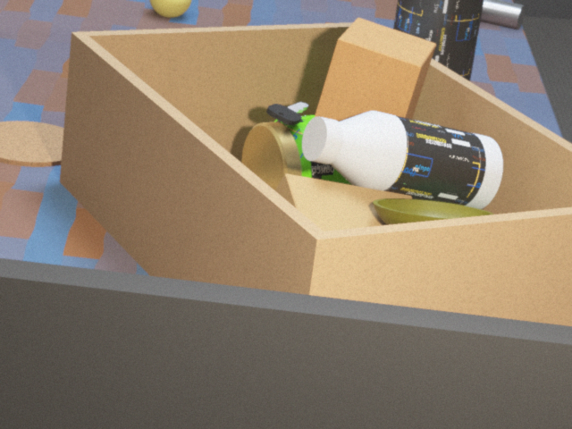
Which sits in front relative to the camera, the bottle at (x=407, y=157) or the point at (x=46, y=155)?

The bottle at (x=407, y=157).

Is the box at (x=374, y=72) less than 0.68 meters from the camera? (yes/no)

No.

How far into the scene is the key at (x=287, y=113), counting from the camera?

1.31 meters.

